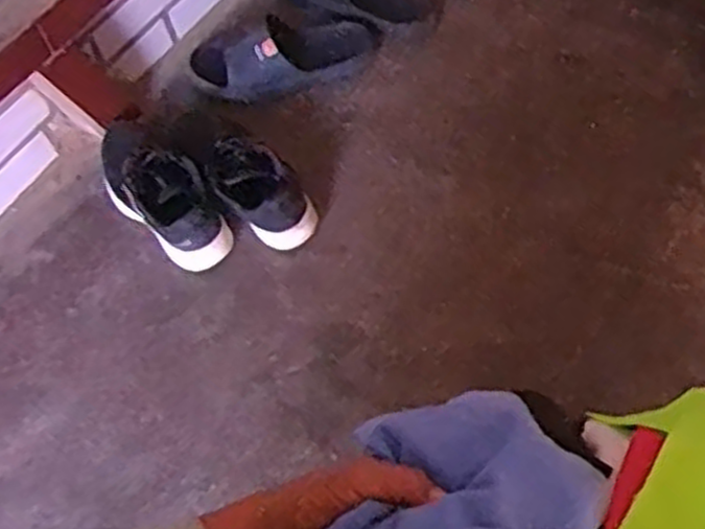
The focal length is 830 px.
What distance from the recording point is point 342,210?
114.7 cm

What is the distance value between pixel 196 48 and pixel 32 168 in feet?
1.02

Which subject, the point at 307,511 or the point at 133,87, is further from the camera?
the point at 133,87

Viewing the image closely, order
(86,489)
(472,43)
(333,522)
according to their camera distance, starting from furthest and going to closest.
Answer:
(472,43) > (86,489) > (333,522)

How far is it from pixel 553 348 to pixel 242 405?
39.1cm

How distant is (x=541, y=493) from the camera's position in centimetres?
46.0

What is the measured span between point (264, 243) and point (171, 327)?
0.16m

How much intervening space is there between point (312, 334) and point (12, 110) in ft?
1.57

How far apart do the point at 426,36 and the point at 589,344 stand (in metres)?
0.52

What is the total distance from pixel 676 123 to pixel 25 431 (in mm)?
962

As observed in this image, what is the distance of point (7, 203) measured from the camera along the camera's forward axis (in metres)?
1.17

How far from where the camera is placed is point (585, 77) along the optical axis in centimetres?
121.7

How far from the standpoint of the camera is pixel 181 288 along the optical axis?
1.10 metres

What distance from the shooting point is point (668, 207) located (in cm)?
110.9

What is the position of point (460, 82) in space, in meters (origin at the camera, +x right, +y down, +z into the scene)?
(0.159, -0.269, 1.210)

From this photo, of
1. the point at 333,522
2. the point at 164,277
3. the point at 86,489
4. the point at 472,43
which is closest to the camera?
the point at 333,522

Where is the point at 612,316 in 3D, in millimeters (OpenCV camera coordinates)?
(332, 66, 1049)

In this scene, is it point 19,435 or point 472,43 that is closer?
point 19,435

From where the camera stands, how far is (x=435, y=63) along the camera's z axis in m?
1.22

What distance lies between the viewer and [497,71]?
3.980 feet

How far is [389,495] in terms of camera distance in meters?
0.49

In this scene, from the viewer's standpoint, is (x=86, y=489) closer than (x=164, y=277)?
Yes

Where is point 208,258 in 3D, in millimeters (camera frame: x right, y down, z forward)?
(-186, -8, 1090)
